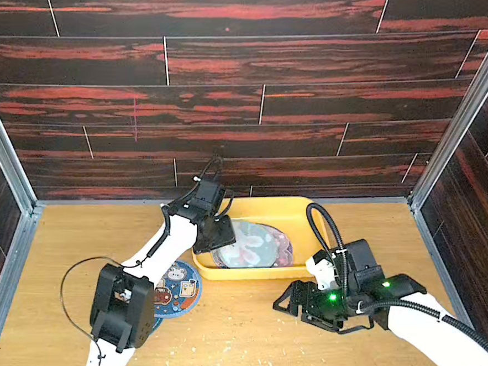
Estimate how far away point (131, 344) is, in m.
0.660
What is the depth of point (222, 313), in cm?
99.3
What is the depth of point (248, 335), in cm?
95.0
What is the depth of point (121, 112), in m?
1.002
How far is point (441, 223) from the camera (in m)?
1.133
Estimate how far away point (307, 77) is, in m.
0.933
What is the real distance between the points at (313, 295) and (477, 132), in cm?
66.1
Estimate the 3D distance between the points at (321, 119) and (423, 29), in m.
0.272
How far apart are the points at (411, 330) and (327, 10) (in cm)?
64.5
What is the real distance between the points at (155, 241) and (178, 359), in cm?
33.2
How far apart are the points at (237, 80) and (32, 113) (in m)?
0.509
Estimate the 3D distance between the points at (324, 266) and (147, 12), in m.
0.619
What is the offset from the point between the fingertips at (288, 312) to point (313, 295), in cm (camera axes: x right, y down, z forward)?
2.6, -4.7, -9.2
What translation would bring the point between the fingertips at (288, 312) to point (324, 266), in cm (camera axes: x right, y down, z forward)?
5.8, -9.8, -5.3
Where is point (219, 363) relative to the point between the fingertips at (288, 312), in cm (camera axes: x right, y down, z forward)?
-14.1, 12.6, 6.2
